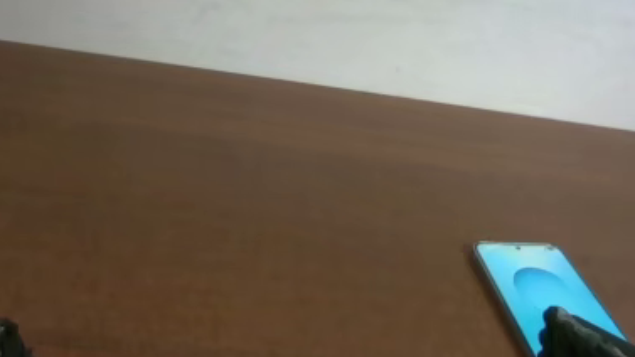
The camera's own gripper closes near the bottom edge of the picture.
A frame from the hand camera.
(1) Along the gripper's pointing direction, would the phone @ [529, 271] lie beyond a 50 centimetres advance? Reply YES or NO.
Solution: NO
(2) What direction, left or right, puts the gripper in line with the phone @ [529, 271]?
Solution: right
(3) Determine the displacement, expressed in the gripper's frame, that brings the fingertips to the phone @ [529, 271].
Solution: right: 16.8 centimetres, down: 17.0 centimetres, forward: 23.4 centimetres
